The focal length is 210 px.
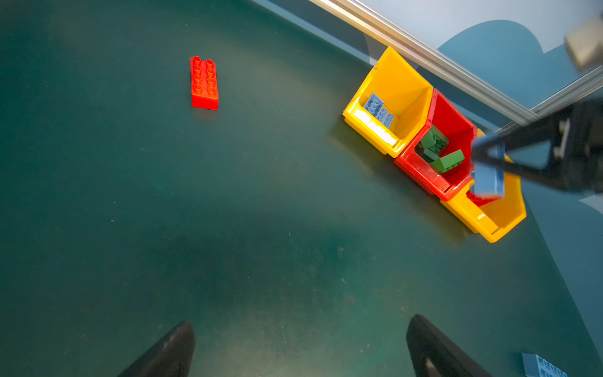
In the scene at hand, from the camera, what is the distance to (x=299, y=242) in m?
0.27

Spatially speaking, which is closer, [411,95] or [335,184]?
[335,184]

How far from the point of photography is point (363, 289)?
278mm

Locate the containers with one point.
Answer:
(401, 82)

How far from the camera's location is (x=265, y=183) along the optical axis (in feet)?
0.91

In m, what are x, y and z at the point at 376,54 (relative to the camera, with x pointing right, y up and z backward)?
(0.193, 0.347, -0.514)

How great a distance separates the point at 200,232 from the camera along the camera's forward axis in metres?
0.23

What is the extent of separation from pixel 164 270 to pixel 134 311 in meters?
0.04

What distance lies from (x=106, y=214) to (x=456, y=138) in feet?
1.94

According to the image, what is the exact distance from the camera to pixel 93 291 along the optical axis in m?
0.18

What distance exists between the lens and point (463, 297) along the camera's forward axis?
34.7 cm

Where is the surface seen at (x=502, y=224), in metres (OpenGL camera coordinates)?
(0.379, -0.029, -0.389)

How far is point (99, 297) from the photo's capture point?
0.18 meters

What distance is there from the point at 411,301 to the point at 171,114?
39.7 centimetres

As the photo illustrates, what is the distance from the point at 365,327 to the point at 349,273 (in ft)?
0.20

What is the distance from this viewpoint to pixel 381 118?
391 mm

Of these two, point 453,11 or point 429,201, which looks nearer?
point 429,201

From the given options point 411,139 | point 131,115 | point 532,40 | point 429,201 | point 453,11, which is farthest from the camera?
point 532,40
